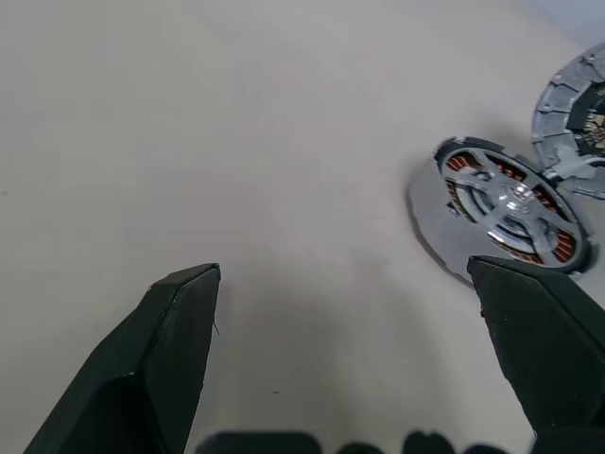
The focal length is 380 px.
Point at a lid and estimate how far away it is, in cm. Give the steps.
Pixel: (568, 128)
Endpoints: (568, 63), (568, 190)
Size in the image = 190 - 63 = 127 px
Physical size ≈ 6.4 cm
Distance = focal length · physical size / size in the image = 380 · 6.4 / 127 = 19.1 cm
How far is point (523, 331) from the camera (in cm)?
8.0
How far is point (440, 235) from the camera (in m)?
0.16
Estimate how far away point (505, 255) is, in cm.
15.2
